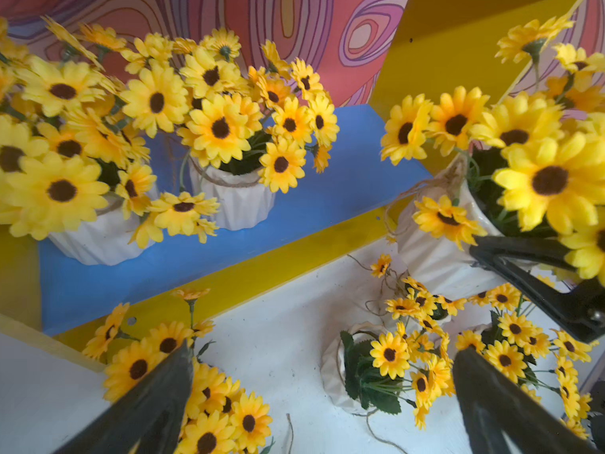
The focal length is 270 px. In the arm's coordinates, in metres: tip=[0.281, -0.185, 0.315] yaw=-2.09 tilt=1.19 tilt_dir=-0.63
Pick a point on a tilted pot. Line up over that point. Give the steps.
Tilted pot: at (437, 257)
Where the gripper would land: (267, 415)
Error right in the image ≈ 0.102 m
Error up in the image ≈ 0.081 m
Image right, in the arm's axes = (cos(yaw), sin(yaw)) = (cos(-2.09), sin(-2.09)) = (-0.496, -0.868)
Image up, in the arm's axes = (-sin(yaw), cos(yaw)) = (0.868, -0.496)
Move = error right × image right + error up × image up = 0.102 × (-0.496, -0.868) + 0.081 × (0.868, -0.496) = (0.020, -0.129) m
Goal = tip + move = (0.281, -0.185) + (0.020, -0.129) = (0.301, -0.314) m
Length of the move = √(0.020² + (-0.129)²) = 0.131 m
Already lined up (within 0.02 m)? 0.131 ≥ 0.02, so no
